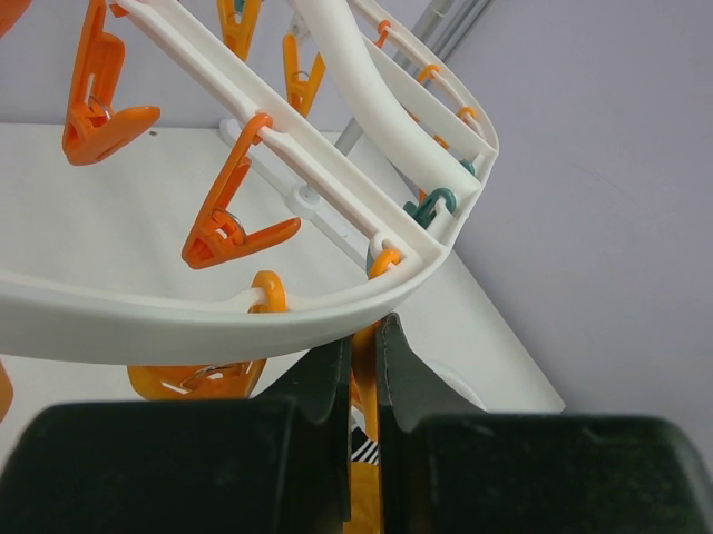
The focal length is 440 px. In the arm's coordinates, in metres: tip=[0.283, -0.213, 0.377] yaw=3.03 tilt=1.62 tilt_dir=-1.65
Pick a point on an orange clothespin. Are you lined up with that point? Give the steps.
Orange clothespin: at (208, 247)
Where the gripper would land if lowered vertically: (365, 323)
Gap right in the picture ~ -0.055 m
Gap up in the picture ~ 0.038 m
Picture right, in the arm's axes = (cos(yaw), sin(yaw)) = (cos(3.03), sin(3.03)) = (-0.994, 0.111)
Picture up, in the arm's axes = (-sin(yaw), cos(yaw)) = (-0.111, -0.994)
Move = gap right * picture right + gap up * picture up = -0.055 * (-0.994, 0.111) + 0.038 * (-0.111, -0.994) = (0.050, -0.044) m
New position = tip + move = (0.283, -0.213) + (0.050, -0.044) = (0.333, -0.257) m
Distance to move = sqrt(0.050**2 + (-0.044)**2) = 0.067 m
Lined up (within 0.02 m)? 0.067 >= 0.02, so no
